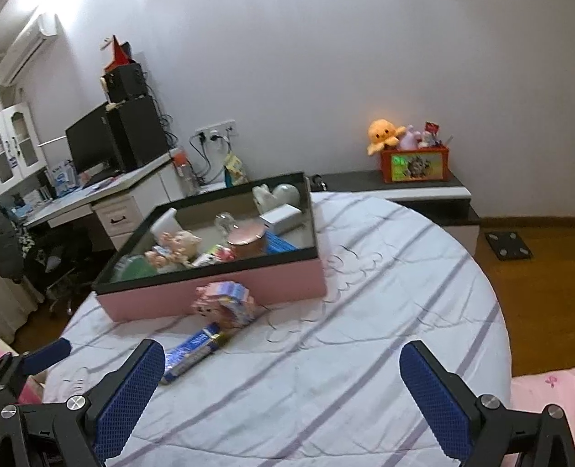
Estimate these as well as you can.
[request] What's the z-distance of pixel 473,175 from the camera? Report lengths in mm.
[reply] Roughly 1311 millimetres.
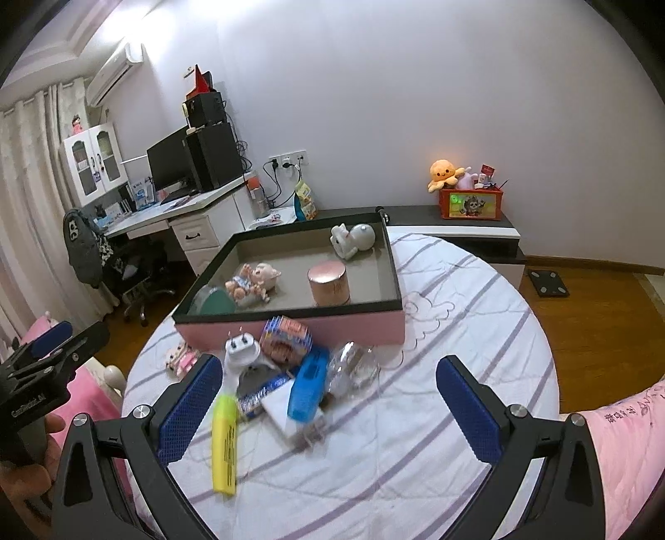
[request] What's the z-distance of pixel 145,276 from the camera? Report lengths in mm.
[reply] Roughly 1574 millimetres.
